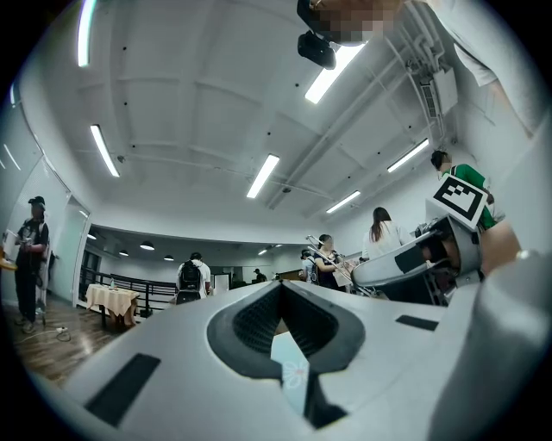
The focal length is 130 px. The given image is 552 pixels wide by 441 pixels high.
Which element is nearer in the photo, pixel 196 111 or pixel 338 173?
pixel 196 111

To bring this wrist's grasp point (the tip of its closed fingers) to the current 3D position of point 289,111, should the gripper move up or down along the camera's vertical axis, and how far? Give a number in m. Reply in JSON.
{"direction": "up", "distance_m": 1.975}

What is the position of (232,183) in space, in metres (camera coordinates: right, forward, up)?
(-1.271, 3.449, 0.985)

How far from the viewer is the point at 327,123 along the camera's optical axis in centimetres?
217.3

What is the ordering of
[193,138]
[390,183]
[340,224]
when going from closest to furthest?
[193,138] < [390,183] < [340,224]

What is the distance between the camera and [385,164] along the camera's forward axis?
2939mm

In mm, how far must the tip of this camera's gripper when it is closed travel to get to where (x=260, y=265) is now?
6077

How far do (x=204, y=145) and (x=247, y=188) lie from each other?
64.81 inches

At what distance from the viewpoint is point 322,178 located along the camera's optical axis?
361.0cm

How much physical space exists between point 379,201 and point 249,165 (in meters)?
4.270

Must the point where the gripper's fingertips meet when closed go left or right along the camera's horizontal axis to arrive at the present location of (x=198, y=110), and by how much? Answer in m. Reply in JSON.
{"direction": "left", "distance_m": 1.417}

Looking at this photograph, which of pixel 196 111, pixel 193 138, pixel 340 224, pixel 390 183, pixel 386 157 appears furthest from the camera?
pixel 340 224

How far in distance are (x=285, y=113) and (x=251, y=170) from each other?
1.571m

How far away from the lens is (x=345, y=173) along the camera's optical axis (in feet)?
11.269

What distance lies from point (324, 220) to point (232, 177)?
406.3 centimetres

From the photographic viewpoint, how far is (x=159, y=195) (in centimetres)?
271.3

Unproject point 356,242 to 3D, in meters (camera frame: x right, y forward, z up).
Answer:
(2.799, 4.232, -0.864)

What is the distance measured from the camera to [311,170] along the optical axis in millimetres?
3331

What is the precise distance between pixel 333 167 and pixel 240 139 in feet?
7.969

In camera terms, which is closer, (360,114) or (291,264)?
(360,114)

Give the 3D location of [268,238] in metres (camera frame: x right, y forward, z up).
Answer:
(-0.290, 3.893, -0.597)

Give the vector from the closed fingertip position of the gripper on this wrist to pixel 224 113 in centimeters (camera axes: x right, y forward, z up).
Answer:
(-96.4, 175.1, 193.5)

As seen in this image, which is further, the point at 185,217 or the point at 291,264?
the point at 291,264

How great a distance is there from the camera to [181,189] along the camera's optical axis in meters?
3.082

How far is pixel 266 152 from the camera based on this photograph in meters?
2.753

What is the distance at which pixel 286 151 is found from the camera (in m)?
2.760

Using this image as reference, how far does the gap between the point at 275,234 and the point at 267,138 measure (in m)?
2.714
